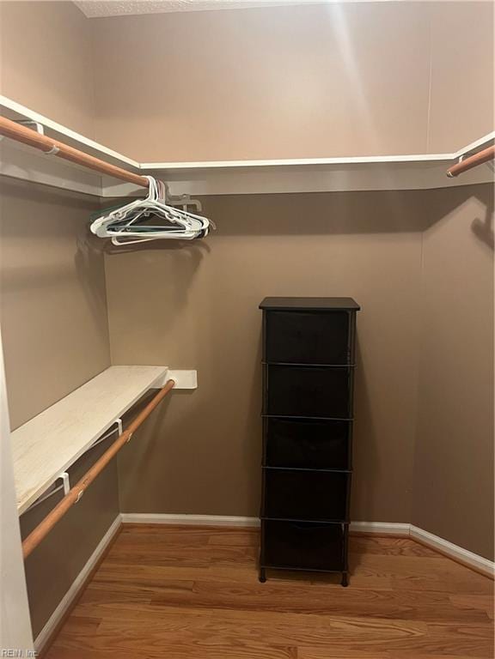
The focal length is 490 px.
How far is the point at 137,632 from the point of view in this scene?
1.84 meters

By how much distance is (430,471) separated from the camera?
7.41 feet

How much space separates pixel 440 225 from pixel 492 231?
0.29 metres

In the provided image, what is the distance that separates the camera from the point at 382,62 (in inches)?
80.6

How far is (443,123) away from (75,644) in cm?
249

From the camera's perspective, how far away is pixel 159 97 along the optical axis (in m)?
2.17

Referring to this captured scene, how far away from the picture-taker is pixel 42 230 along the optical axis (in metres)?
1.75

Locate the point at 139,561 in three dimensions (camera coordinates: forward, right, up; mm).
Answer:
(2238, -496, -1069)

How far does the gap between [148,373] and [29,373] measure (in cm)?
64

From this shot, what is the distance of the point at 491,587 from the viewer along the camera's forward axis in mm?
2027

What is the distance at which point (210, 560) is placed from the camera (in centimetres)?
224

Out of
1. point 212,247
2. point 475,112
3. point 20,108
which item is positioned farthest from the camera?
point 212,247

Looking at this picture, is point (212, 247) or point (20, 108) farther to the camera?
point (212, 247)

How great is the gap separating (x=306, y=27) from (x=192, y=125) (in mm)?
626

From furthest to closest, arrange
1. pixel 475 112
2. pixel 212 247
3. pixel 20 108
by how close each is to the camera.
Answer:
pixel 212 247 → pixel 475 112 → pixel 20 108

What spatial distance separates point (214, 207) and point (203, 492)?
1.41 m

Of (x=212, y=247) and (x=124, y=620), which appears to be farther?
(x=212, y=247)

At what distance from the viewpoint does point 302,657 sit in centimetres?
172

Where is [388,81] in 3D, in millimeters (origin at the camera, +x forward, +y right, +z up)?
(2057, 594, 1051)

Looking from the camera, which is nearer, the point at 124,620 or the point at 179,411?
the point at 124,620

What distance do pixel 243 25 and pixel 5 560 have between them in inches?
84.0

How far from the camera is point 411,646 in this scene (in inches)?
69.5

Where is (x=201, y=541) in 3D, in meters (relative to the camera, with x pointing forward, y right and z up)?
(2.38, -0.22, -1.04)
